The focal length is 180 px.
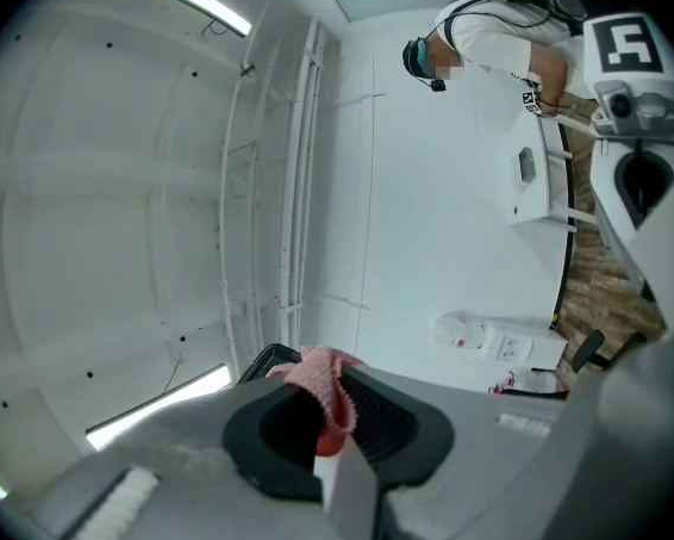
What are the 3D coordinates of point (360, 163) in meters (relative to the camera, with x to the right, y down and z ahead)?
(0.304, -1.329, 2.092)

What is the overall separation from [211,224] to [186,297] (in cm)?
101.3

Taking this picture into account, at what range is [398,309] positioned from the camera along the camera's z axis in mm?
2144

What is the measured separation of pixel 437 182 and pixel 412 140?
586mm

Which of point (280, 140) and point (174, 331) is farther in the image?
point (280, 140)

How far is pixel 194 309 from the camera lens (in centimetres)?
194.2

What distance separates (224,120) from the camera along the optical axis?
5.988ft

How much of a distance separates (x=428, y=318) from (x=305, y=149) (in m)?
2.426

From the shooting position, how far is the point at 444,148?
1630 mm

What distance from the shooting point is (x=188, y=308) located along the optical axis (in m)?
1.865

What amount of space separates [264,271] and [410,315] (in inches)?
83.36

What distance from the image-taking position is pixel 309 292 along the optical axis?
273.3cm

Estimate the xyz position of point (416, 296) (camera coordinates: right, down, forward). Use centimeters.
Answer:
(92.7, 30.1, 202.5)

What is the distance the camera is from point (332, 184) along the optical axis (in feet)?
7.545

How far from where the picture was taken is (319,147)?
7.542 feet

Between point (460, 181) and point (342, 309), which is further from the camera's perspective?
point (342, 309)

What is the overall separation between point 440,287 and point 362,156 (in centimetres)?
181.5

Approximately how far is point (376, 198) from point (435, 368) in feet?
7.357

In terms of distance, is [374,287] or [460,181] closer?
[460,181]

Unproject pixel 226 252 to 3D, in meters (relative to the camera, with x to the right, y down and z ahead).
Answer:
(-1.566, -0.266, 2.311)

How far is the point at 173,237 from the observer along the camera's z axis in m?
1.634
